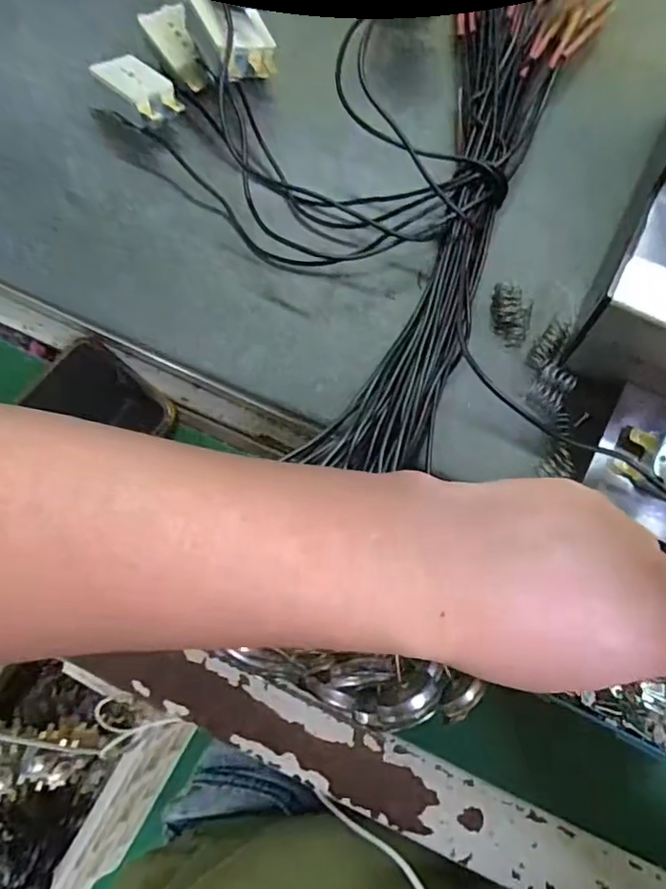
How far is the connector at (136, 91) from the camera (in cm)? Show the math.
Edge pixels: (110, 59), (177, 113)
Actual size ≈ 4.8 cm
Apparent size = √((177 - 110)² + (113 - 59)²) = 86 px
Focal length ≈ 570 px
Depth = focal length × actual size / apparent size = 570 × 4.8 / 86 = 31.8 cm
